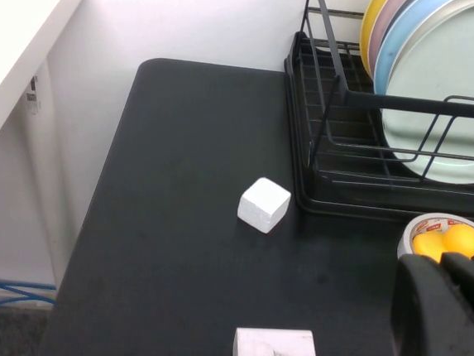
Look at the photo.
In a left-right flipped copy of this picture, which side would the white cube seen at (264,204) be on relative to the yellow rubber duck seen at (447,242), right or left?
right
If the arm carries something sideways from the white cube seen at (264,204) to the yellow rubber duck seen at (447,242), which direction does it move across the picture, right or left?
right
